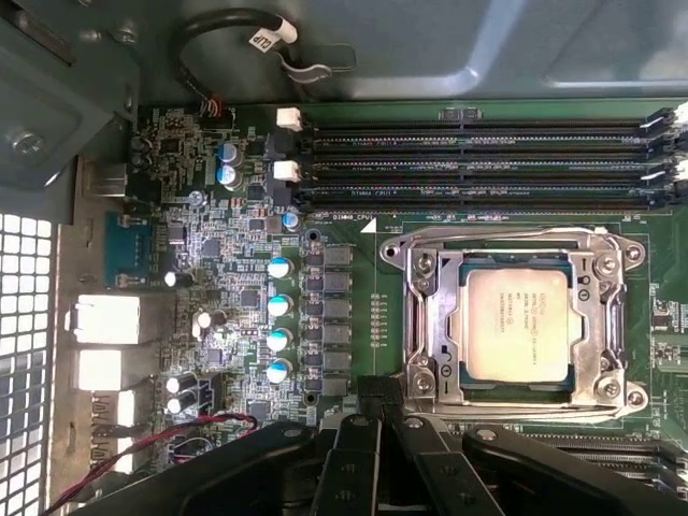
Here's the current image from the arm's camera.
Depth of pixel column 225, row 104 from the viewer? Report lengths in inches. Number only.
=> 7.1
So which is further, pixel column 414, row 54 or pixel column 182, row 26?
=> pixel column 414, row 54
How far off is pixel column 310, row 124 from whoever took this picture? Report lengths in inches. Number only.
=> 6.6
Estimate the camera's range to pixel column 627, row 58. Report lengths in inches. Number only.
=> 5.7
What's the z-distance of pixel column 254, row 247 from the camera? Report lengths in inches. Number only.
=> 6.9
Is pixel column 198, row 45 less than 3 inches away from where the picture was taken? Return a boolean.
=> False
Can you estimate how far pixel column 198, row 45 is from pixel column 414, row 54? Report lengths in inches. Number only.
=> 2.9
